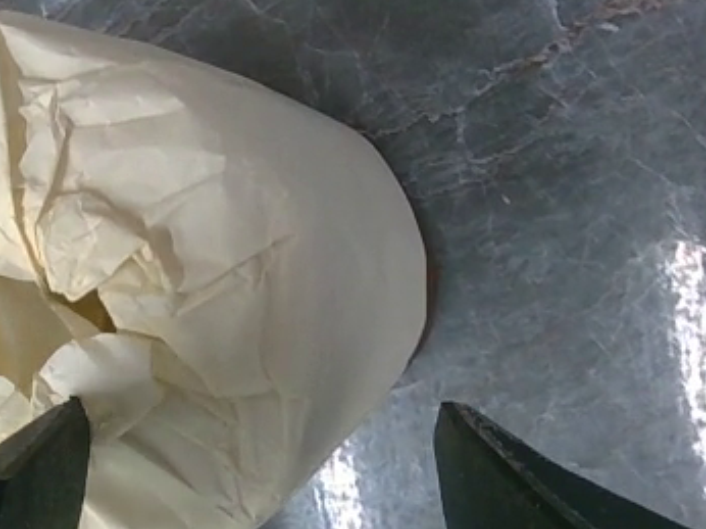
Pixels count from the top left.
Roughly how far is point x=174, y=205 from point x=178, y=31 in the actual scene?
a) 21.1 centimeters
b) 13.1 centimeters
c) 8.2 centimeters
b
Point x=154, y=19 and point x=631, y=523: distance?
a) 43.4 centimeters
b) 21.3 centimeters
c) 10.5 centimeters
b
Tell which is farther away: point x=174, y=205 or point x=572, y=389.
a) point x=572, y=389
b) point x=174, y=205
a
